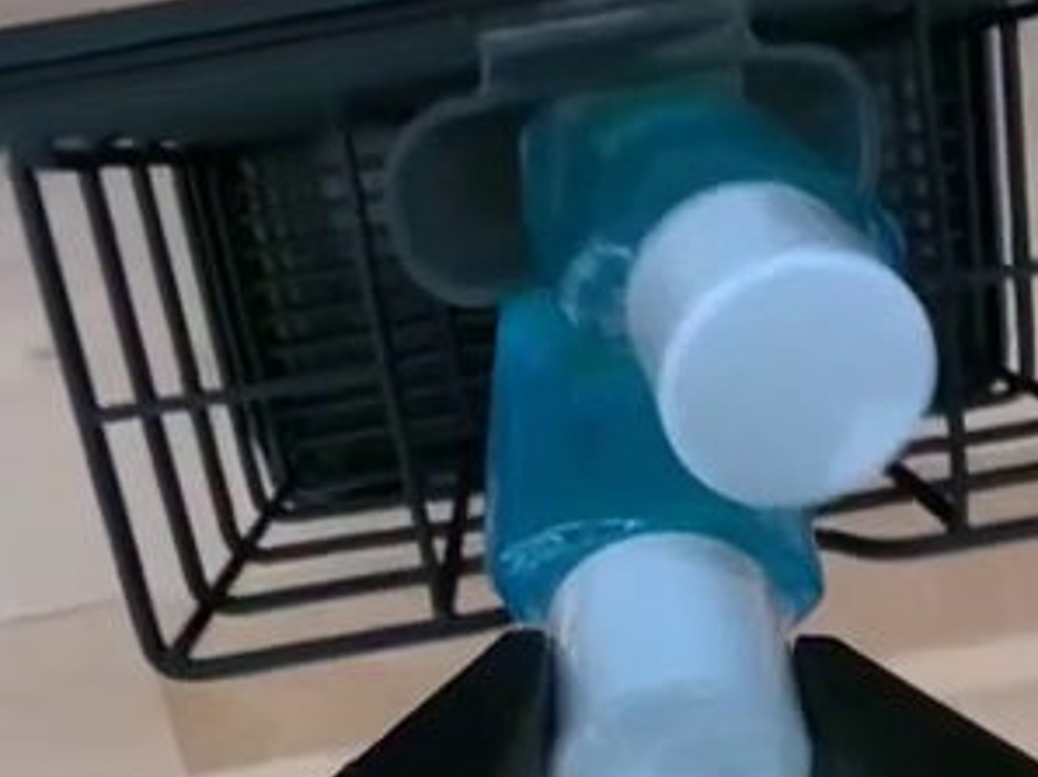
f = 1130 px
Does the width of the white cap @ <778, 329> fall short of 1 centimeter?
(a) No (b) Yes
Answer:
(a)
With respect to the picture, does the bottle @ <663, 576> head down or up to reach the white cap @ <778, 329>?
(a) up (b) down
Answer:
(a)
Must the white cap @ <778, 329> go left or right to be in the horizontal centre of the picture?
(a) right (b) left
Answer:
(b)
